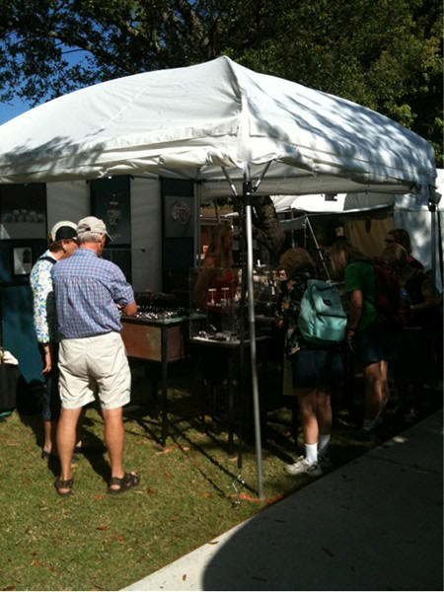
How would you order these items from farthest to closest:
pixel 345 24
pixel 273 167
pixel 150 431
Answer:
pixel 345 24
pixel 273 167
pixel 150 431

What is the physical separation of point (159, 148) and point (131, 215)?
157 inches

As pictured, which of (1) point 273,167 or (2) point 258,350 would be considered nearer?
(2) point 258,350

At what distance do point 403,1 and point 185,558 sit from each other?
1158 cm

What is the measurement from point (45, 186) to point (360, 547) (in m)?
5.40

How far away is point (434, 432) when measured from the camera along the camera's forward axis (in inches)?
229

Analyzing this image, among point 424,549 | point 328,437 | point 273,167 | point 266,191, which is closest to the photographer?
point 424,549

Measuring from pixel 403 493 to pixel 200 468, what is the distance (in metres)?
1.52

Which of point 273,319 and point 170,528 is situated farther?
point 273,319

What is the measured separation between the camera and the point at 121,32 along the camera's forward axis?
1176cm

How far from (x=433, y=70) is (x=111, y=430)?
17.9 metres

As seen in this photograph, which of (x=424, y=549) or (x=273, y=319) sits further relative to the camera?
(x=273, y=319)

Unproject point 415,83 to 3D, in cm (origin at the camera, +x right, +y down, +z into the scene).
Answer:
(587, -643, 1938)

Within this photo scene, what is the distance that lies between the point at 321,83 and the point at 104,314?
8468 millimetres

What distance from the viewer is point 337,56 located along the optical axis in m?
11.3

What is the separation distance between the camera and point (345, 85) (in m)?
11.4

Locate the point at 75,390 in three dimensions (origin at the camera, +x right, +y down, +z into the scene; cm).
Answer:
(-101, 65, 440)

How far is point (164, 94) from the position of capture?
5395 mm

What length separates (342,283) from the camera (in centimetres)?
577

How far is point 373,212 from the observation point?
1314 centimetres

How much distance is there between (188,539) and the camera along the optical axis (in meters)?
3.86

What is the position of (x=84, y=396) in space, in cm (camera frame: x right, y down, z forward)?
(-96, 70, 445)

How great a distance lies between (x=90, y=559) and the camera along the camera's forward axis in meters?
3.61
